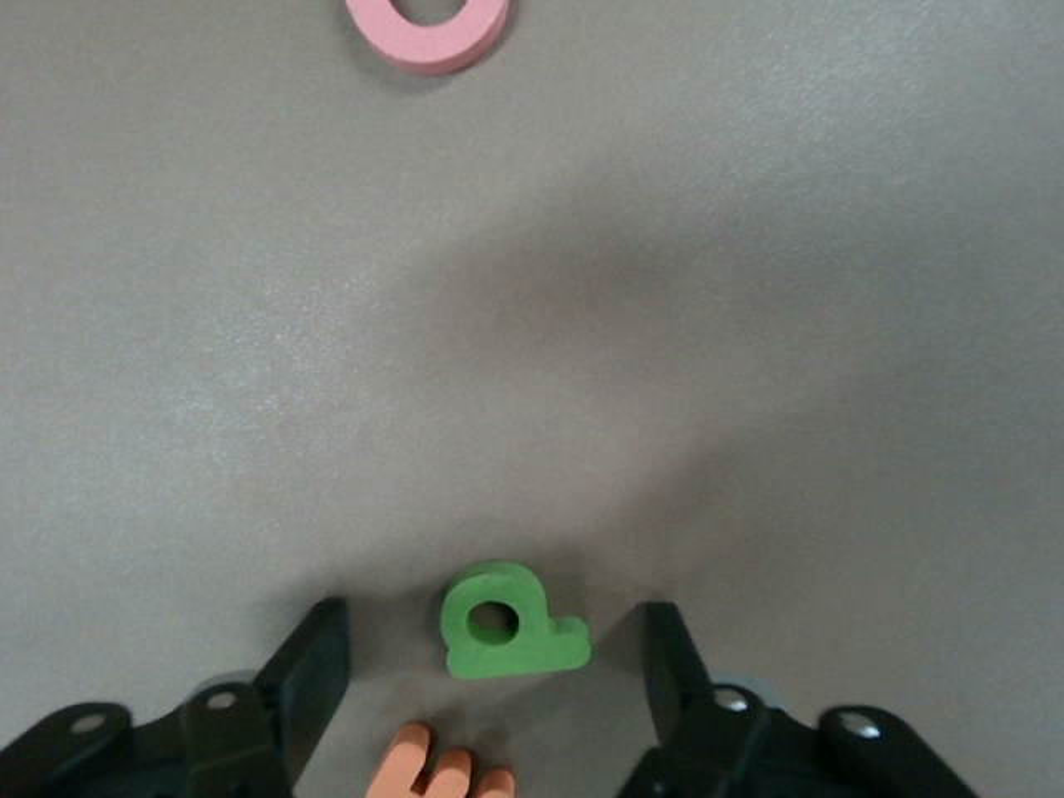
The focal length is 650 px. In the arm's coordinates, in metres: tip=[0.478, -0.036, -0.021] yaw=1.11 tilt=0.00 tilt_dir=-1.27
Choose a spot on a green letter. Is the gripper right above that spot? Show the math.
Green letter: pixel (504, 624)
Spot straight below the gripper: (496, 649)
Offset right in the image ~ 0.004 m
Offset up in the image ~ 0.013 m
Image right, in the arm's axes = (cos(yaw), sin(yaw)) = (cos(1.11), sin(1.11)) = (0.445, 0.896)
Image up, in the arm's axes = (-sin(yaw), cos(yaw)) = (-0.896, 0.445)
Move = offset right * image right + offset up * image up = 0.004 * (0.445, 0.896) + 0.013 * (-0.896, 0.445) = (-0.010, 0.009) m
New position = tip + move = (0.478, -0.036) + (-0.010, 0.009) = (0.468, -0.027) m
Length of the move = sqrt((-0.010)**2 + 0.009**2) = 0.013 m
Lined up (within 0.02 m)? 0.013 < 0.02, so yes
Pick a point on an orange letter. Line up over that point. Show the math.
Orange letter: pixel (443, 772)
Spot straight below the gripper: (496, 649)
Offset right in the image ~ -0.011 m
Offset up in the image ~ -0.020 m
Image right, in the arm's axes = (cos(yaw), sin(yaw)) = (cos(1.11), sin(1.11)) = (0.445, 0.896)
Image up, in the arm's axes = (-sin(yaw), cos(yaw)) = (-0.896, 0.445)
Move = offset right * image right + offset up * image up = -0.011 * (0.445, 0.896) + (-0.020) * (-0.896, 0.445) = (0.013, -0.019) m
New position = tip + move = (0.478, -0.036) + (0.013, -0.019) = (0.491, -0.055) m
Length of the move = sqrt(0.013**2 + (-0.019)**2) = 0.023 m
Already lined up (within 0.02 m)? 0.023 >= 0.02, so no
